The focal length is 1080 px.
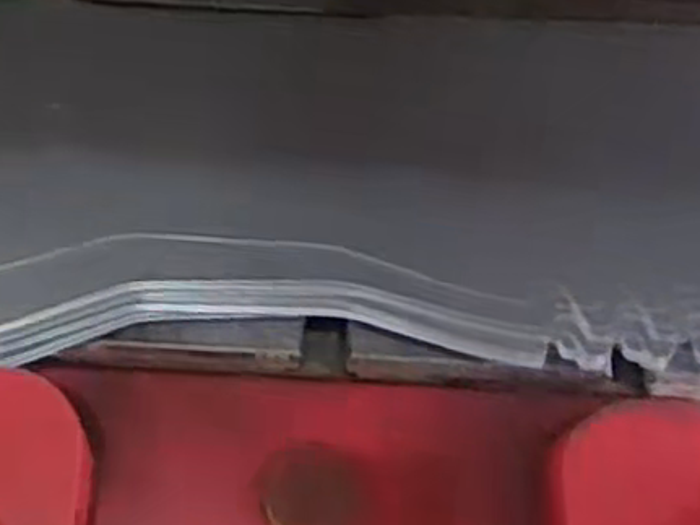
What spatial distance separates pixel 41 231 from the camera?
716mm

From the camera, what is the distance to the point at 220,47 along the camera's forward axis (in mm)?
706

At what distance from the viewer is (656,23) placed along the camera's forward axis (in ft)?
2.42

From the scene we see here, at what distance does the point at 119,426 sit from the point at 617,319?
0.32 m

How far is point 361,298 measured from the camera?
26.74 inches

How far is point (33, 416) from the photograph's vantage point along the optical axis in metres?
0.61

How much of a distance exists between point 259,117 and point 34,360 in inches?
8.54

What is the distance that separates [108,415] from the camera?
0.69 m

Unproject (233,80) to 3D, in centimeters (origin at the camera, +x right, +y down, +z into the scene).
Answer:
(-7.8, -12.0, 71.1)

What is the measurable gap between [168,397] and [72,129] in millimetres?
192

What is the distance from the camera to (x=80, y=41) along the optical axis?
0.70 metres

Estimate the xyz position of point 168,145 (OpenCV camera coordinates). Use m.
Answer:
(-0.123, -0.079, 0.718)

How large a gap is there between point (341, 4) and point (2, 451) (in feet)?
1.16

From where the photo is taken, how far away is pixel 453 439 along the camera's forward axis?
72.4 cm

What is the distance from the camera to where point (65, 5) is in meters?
0.70

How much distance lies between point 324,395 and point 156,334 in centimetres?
11.9

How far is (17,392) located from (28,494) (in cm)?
6.1

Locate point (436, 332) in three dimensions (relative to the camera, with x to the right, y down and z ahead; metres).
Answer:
(0.052, 0.044, 0.681)
